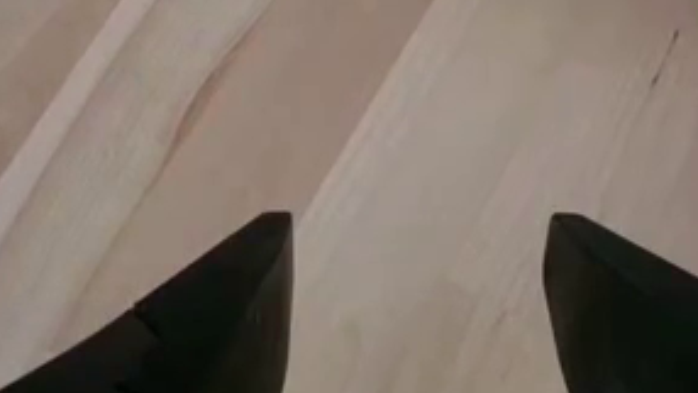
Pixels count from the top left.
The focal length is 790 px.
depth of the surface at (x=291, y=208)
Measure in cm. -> roughly 24.7 cm
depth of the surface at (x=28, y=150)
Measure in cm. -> roughly 25.6 cm
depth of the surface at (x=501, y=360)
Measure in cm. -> roughly 23.6 cm
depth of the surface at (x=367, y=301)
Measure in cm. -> roughly 24.1 cm
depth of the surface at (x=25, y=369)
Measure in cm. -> roughly 24.3 cm
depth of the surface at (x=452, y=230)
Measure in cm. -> roughly 24.3 cm
